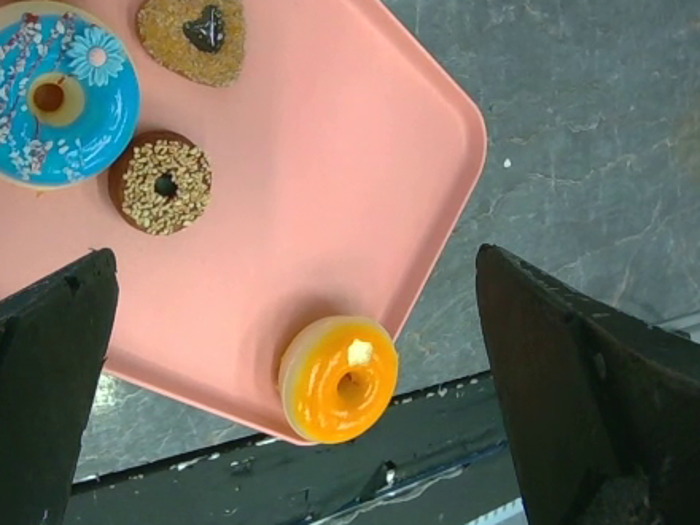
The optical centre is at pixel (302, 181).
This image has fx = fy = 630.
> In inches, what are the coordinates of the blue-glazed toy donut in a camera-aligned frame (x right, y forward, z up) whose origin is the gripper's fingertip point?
(-3.8, 3.4, 2.0)
